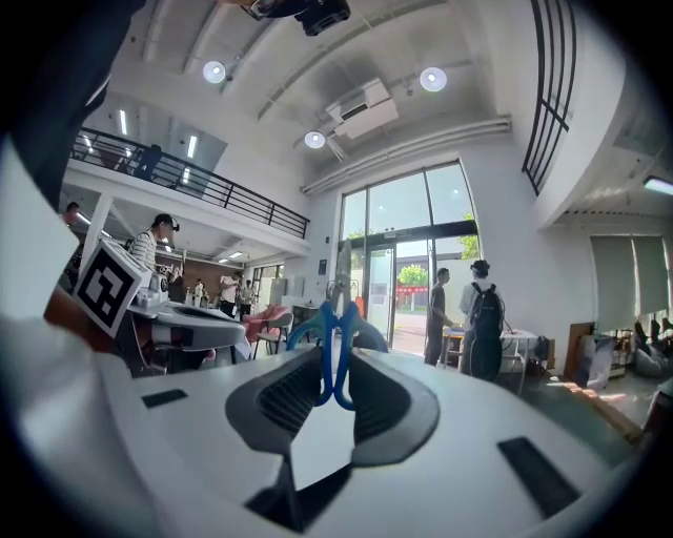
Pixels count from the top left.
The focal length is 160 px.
1. What's the depth of the spot at pixel (354, 150) in this frame? Answer in m. Round it.
approximately 4.3 m
2. Determine whether the spot at pixel (469, 250) or the spot at pixel (297, 177) is closer to the camera.
the spot at pixel (469, 250)
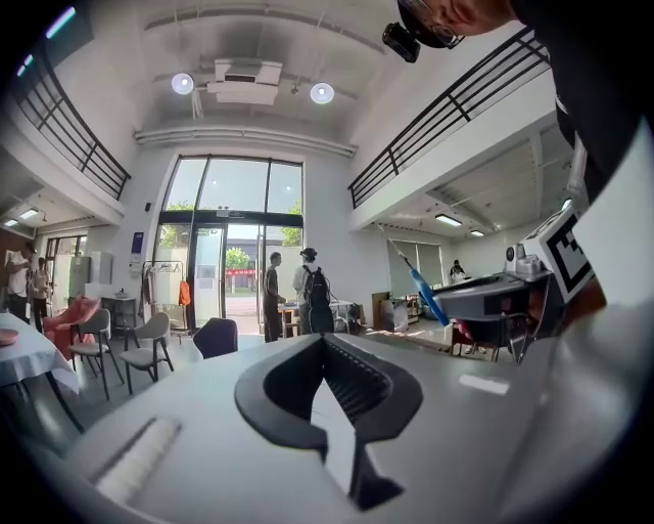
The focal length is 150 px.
3. What's the depth of the spot at pixel (224, 171) in this frame? Answer in m. Round it.
approximately 3.2 m
4. Determine whether the spot at pixel (345, 295) or the spot at pixel (403, 180) is closer to the camera.
the spot at pixel (403, 180)
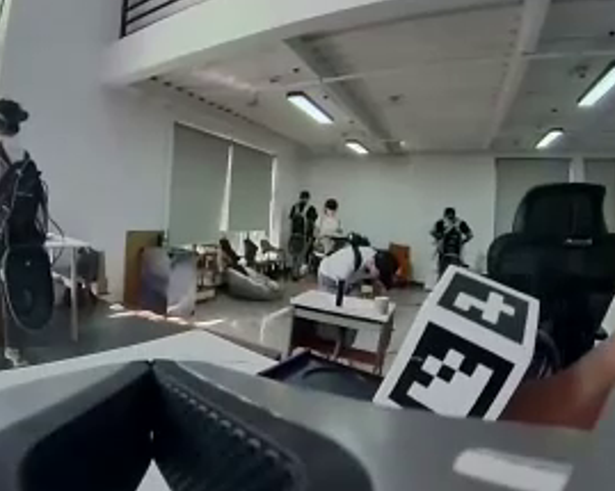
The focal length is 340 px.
5. What's the depth of the spot at pixel (220, 167) in this frame? Answer in m. Round it.
approximately 5.4 m
6. Determine whether the spot at pixel (364, 188) or the spot at pixel (76, 83) is closer to the camera.
the spot at pixel (76, 83)
